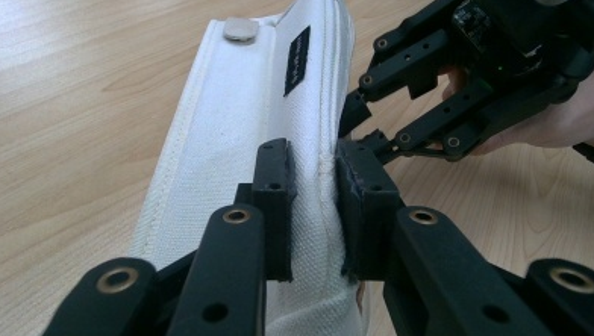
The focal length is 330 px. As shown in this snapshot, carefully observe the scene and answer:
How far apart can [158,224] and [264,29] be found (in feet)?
0.55

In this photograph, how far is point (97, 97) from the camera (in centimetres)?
20.7

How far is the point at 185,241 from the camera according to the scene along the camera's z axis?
0.532ft

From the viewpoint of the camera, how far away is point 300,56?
16.3cm

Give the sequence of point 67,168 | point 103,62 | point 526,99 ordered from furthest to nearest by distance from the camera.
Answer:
1. point 103,62
2. point 67,168
3. point 526,99

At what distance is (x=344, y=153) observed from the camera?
0.10 m

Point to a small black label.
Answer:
[296, 59]

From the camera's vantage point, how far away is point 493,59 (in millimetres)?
153

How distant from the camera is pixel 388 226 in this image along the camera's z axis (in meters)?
0.08

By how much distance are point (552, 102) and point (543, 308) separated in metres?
0.13

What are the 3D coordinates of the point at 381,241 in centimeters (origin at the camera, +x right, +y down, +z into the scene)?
(2.2, 1.9, 8.4)

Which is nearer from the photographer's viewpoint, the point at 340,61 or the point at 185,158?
the point at 340,61

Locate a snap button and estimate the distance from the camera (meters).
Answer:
(241, 29), 0.248 meters

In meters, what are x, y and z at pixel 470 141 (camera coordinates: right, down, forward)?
(0.081, -0.012, 0.154)

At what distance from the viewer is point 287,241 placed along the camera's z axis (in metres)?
0.09

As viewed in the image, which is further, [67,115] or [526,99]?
[67,115]

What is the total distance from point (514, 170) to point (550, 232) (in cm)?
5.8

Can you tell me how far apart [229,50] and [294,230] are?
185 millimetres

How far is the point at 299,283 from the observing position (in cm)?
9.3
